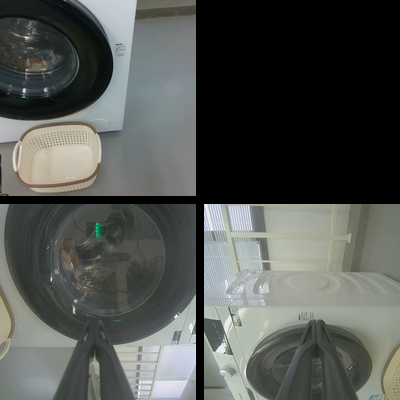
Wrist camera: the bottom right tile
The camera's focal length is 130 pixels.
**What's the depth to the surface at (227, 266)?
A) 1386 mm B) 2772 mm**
A

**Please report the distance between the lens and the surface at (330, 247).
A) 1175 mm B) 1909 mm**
A

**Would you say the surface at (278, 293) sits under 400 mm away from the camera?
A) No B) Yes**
A

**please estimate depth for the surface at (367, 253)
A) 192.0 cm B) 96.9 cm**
B

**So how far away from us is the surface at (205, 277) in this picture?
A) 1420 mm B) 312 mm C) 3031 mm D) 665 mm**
A

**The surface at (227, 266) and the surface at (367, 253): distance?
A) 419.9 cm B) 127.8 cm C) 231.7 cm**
B

